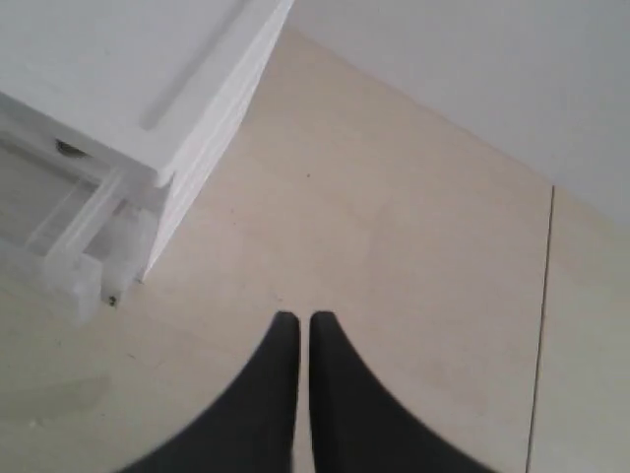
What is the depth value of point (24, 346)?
The camera is separated from point (24, 346) by 40.1 centimetres.

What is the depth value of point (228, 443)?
The camera is separated from point (228, 443) by 6.5 centimetres.

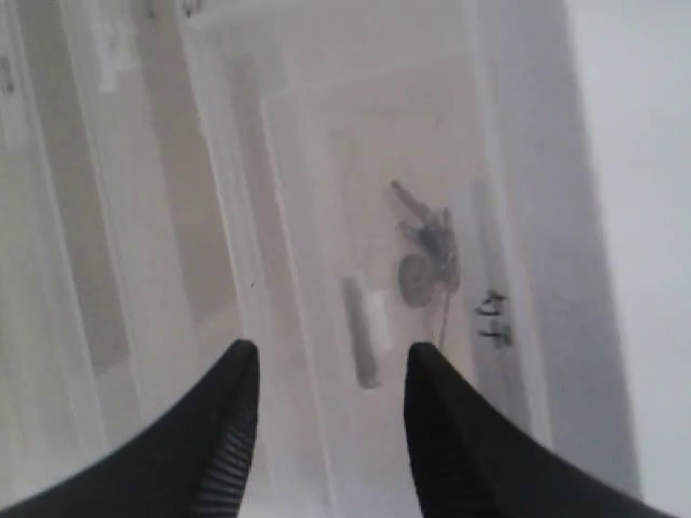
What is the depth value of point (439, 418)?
The camera is separated from point (439, 418) by 9.2 centimetres.

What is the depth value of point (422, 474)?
The camera is separated from point (422, 474) by 10.3 centimetres.

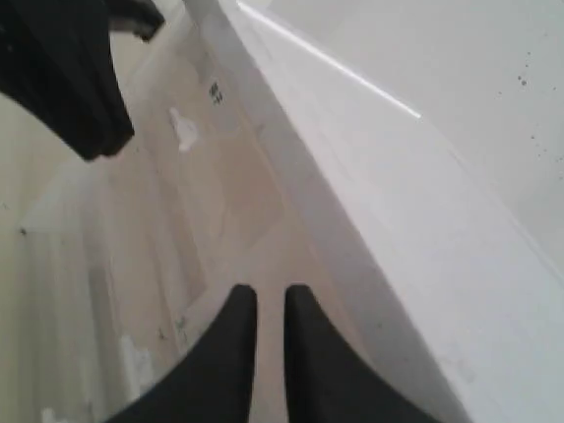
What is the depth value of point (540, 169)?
The camera is separated from point (540, 169) by 53.1 centimetres.

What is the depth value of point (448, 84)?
The camera is separated from point (448, 84) by 61.6 centimetres.

